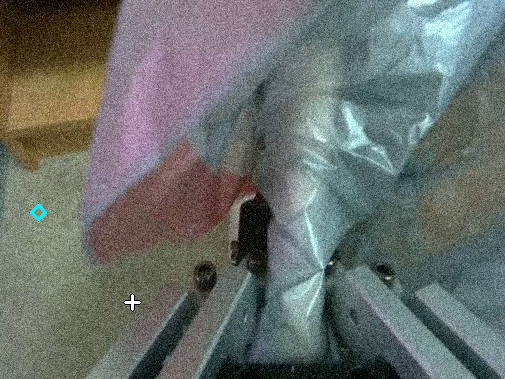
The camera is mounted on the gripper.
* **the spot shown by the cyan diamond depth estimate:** 0.383 m.
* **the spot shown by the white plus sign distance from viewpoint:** 0.350 m.
